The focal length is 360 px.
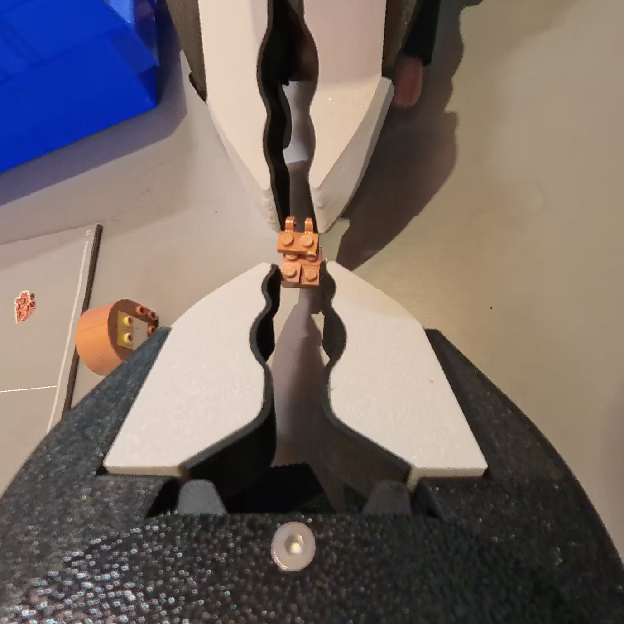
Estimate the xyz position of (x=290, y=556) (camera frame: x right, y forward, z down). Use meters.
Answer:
(-0.003, 0.053, 0.035)

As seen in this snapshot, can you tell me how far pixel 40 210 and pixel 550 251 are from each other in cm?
28.6

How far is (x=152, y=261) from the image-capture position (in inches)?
7.62

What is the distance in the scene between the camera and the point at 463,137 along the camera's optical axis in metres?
0.173

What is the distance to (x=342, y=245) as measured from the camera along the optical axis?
0.170 meters

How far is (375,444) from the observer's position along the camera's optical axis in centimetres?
6.7

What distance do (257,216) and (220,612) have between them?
0.549ft

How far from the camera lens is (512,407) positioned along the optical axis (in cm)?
7.6

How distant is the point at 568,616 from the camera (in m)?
0.046

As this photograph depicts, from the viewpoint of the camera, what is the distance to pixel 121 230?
20.6 cm

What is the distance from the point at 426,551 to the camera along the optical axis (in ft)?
0.166

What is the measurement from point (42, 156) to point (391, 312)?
0.280 meters

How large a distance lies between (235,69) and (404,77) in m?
0.063

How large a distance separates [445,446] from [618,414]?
9.7 centimetres

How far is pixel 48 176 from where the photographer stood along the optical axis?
0.779 feet

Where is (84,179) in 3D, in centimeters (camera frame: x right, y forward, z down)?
(-14.9, 22.8, -8.7)

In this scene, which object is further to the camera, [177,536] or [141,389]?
[141,389]

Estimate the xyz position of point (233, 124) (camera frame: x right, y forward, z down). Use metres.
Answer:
(-0.029, 0.130, -0.069)
